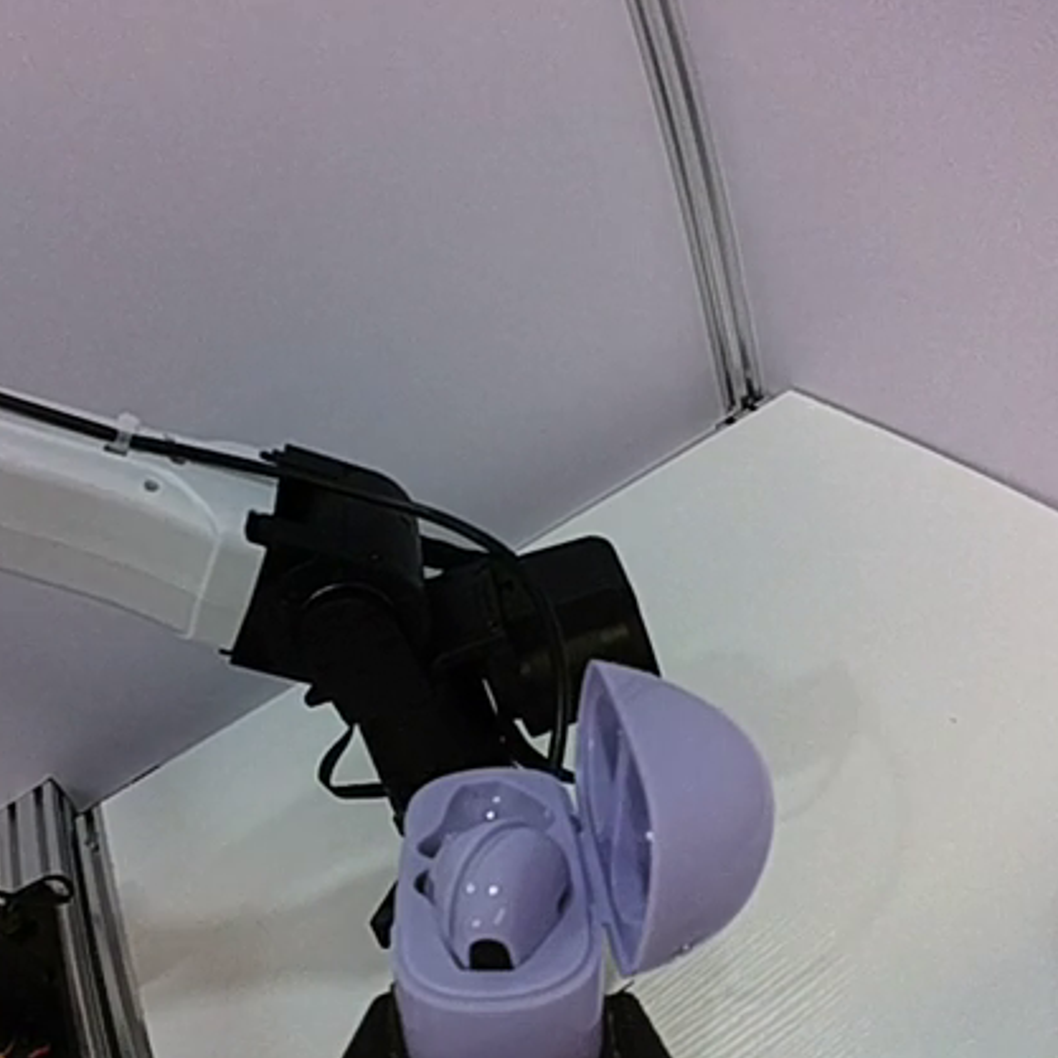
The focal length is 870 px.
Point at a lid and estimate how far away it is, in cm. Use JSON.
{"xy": [673, 785], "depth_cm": 8.3}
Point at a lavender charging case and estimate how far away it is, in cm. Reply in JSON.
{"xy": [521, 874], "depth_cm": 7.9}
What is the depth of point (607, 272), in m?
0.698
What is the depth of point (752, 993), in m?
0.369
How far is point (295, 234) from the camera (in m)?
0.568
